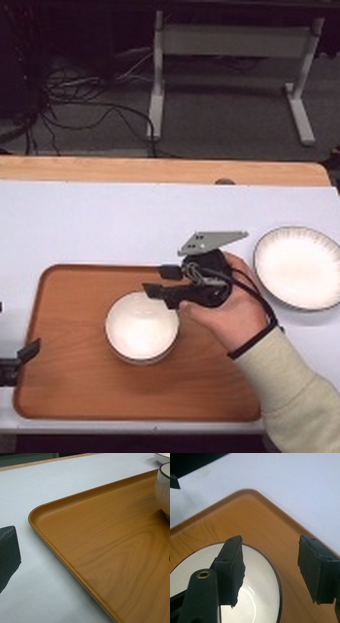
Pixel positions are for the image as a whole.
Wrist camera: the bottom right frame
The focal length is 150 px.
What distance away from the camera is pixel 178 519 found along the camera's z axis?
1.018 ft

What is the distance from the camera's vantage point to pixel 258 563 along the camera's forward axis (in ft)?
0.480

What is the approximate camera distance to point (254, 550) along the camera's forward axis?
15.1 cm

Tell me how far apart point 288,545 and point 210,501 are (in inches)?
7.71

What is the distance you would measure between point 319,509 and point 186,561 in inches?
8.38

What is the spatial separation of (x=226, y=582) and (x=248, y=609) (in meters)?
0.122

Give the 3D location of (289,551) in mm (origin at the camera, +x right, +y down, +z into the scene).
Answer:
(48, 19, 214)

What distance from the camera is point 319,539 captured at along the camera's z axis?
0.719ft

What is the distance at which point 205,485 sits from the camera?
14.45 inches

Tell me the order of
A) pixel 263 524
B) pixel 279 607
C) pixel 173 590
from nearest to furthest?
pixel 279 607
pixel 173 590
pixel 263 524

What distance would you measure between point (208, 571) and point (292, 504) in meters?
0.230

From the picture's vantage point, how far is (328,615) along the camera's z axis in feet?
0.522

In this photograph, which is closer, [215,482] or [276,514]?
[276,514]

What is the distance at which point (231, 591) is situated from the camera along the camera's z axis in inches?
2.92

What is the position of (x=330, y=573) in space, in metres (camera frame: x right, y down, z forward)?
(0.035, 0.017, 0.071)

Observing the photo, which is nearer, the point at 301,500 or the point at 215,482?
the point at 301,500

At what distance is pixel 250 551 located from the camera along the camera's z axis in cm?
15.2
